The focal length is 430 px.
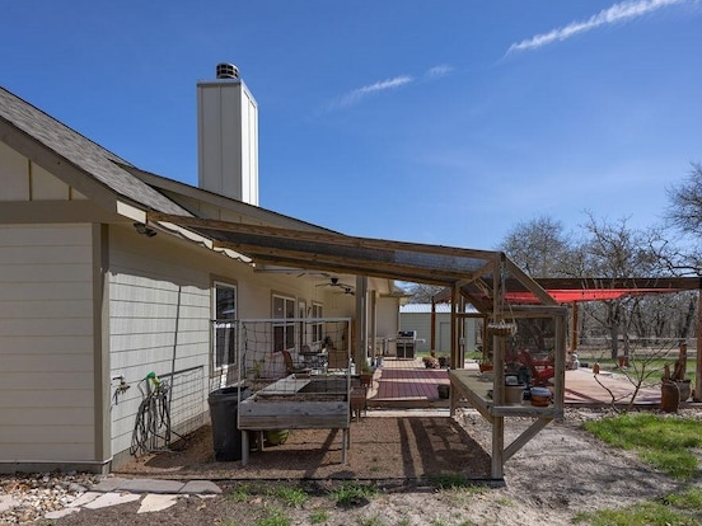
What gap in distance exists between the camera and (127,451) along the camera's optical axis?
488 centimetres

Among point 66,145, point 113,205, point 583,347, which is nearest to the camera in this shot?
point 113,205

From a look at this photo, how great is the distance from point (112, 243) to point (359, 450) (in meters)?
3.70

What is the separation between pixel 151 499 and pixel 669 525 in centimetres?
443

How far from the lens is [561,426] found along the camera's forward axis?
686cm

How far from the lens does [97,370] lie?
4443mm

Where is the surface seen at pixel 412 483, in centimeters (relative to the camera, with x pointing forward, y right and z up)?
(420, 62, -221)

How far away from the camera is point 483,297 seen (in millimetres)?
8260

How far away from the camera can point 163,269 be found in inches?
227

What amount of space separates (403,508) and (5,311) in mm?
4394

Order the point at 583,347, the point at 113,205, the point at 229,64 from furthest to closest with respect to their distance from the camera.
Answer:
1. the point at 583,347
2. the point at 229,64
3. the point at 113,205

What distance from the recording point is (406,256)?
218 inches

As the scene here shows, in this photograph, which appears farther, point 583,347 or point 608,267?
point 583,347

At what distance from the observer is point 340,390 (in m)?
6.64

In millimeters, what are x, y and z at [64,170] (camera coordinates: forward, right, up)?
(4325, -2767, 884)

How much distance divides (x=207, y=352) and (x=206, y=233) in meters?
2.15

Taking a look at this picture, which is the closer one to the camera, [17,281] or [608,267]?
[17,281]

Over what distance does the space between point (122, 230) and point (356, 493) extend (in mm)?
3694

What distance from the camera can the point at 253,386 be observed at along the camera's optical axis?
7012mm

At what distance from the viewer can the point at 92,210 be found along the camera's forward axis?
4421 millimetres

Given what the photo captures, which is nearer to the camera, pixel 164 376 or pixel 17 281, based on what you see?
pixel 17 281

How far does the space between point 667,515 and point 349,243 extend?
371 cm

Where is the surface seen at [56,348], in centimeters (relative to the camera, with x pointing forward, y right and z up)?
(449, -299, -88)
